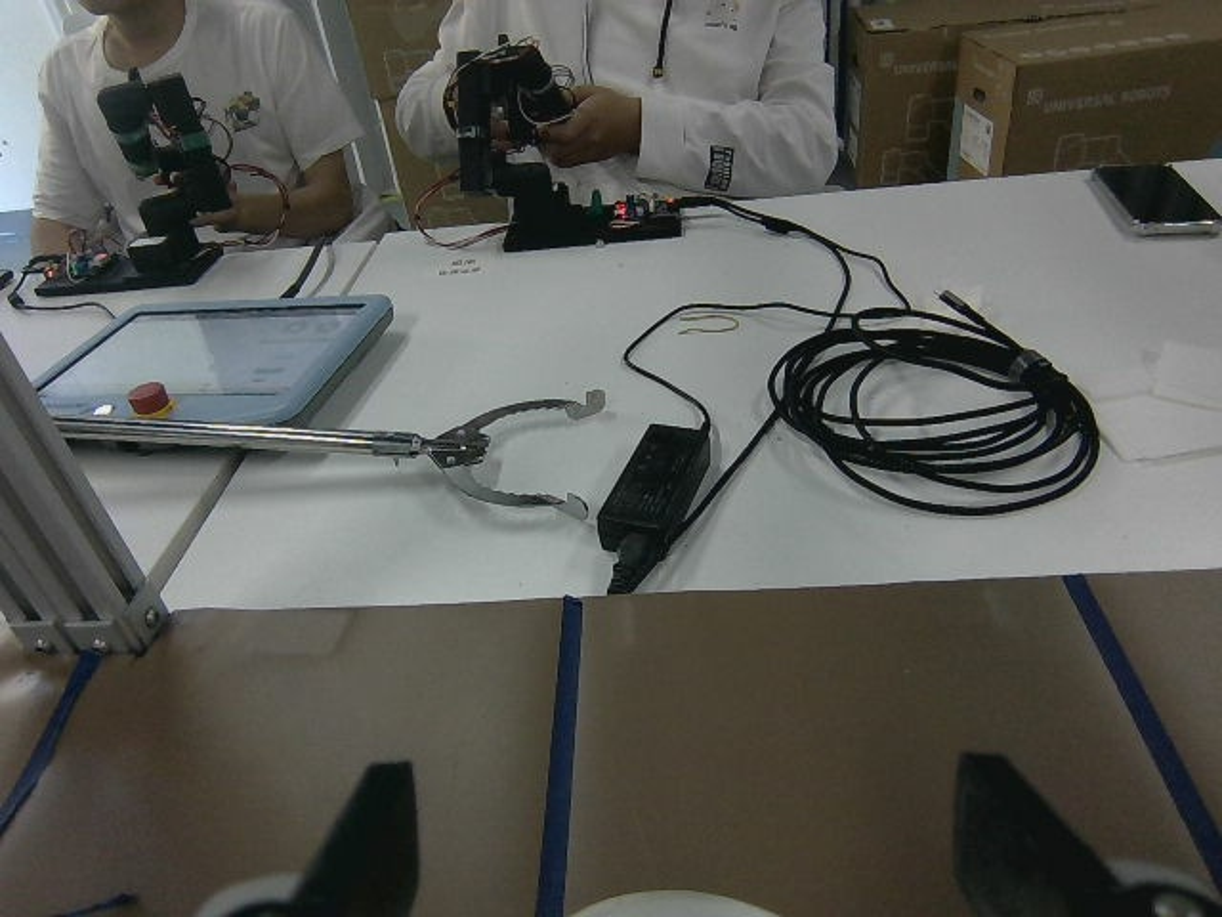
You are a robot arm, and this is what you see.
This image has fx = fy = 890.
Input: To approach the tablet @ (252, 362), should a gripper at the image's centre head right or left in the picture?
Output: Left
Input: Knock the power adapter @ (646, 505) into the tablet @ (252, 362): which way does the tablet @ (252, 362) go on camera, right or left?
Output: Left
